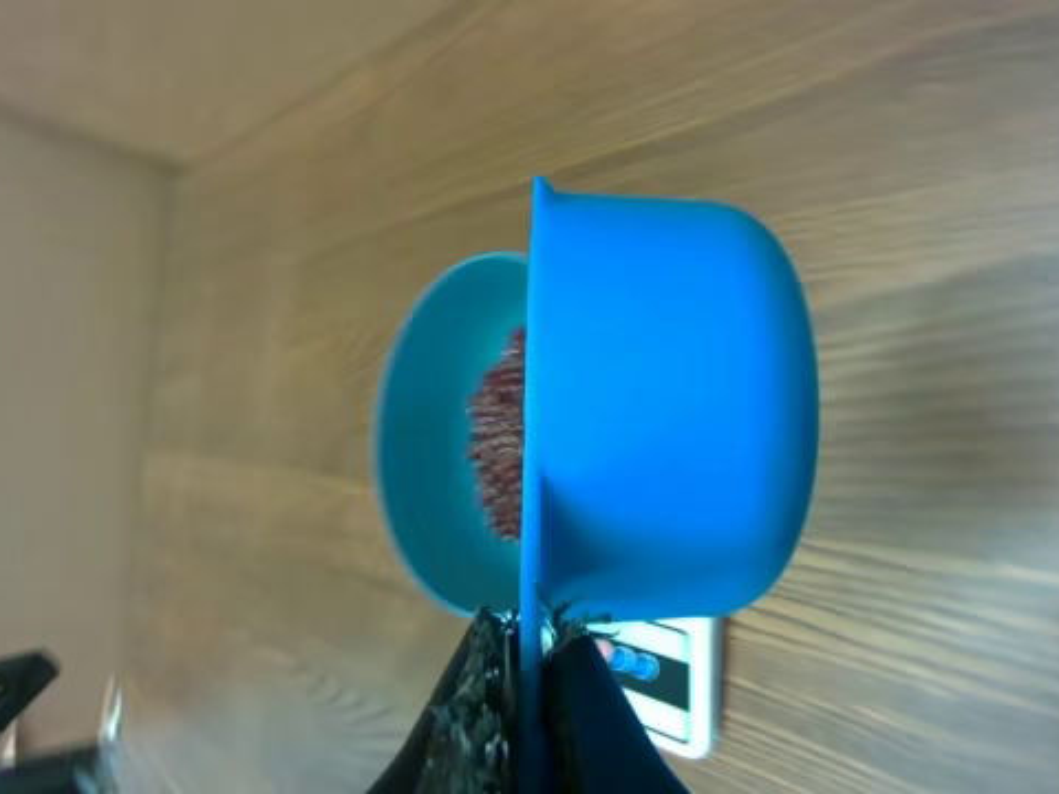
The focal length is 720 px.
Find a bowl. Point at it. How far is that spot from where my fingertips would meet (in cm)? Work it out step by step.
Where the fingertips would meet: at (545, 655), depth ≈ 9.5 cm
Bowl: at (468, 312), depth ≈ 38.3 cm
Forward = object depth - fingertip depth = 38.3 - 9.5 = 28.8 cm
Right of the fingertips ≈ -4.2 cm
Down from the fingertips ≈ -7.8 cm
Straight-line distance = √(forward² + right² + down²) = √(28.8² + (-4.2)² + (-7.8)²) = 30.1 cm
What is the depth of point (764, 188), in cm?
36.1
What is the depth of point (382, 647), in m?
0.54
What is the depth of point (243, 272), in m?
0.78
